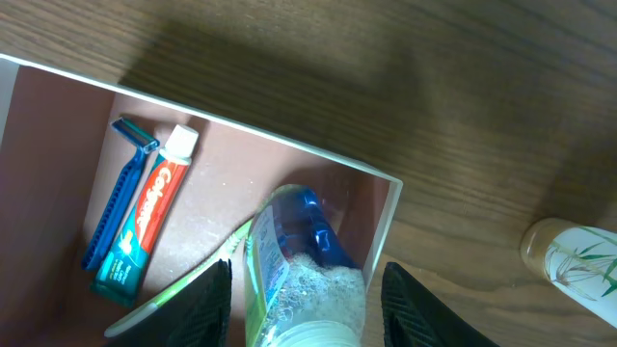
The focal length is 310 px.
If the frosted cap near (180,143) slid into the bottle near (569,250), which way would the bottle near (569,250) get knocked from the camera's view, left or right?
Right.
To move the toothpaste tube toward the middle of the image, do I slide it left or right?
Right.
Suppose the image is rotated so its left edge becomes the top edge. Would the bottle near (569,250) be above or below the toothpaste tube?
Below.
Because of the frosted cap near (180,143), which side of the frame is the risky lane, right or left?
Left.
